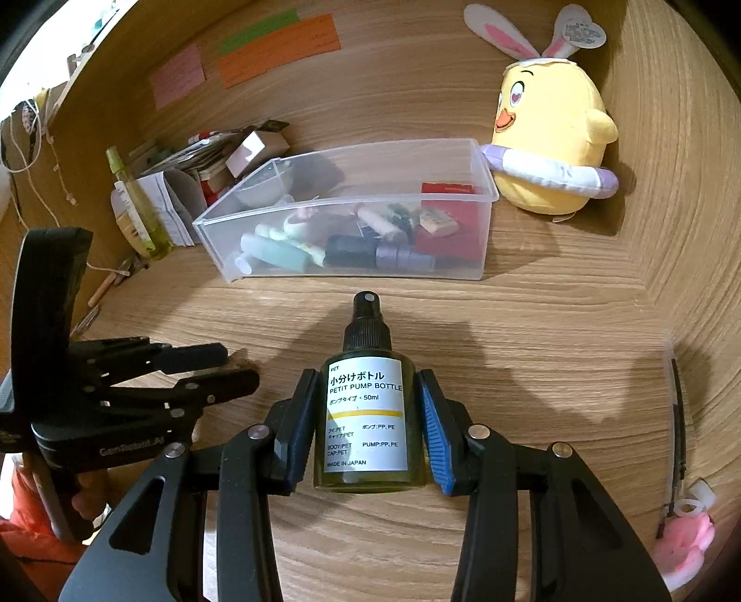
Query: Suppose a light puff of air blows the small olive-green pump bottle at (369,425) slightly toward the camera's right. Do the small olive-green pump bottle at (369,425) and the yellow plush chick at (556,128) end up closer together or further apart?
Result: closer together
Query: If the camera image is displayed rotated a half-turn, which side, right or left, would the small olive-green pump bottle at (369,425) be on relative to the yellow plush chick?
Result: right
